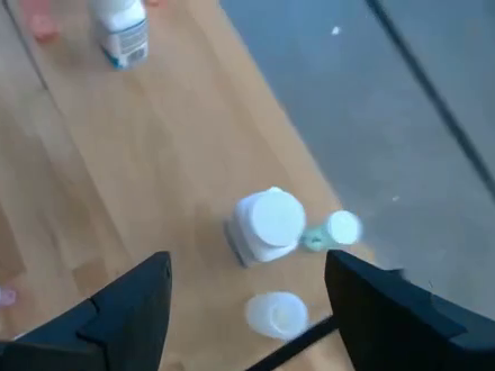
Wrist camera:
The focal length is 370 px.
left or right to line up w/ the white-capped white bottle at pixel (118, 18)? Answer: left
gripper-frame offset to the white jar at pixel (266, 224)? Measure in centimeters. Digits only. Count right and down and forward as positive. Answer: (2.0, 4.3, 12.7)
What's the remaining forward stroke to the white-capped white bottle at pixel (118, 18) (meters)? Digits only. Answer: 0.229
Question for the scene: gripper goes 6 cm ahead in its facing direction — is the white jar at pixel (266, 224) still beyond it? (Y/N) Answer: Y
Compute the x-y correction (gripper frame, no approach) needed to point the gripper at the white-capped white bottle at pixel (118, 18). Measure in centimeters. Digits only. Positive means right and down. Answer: (-9.3, -9.2)
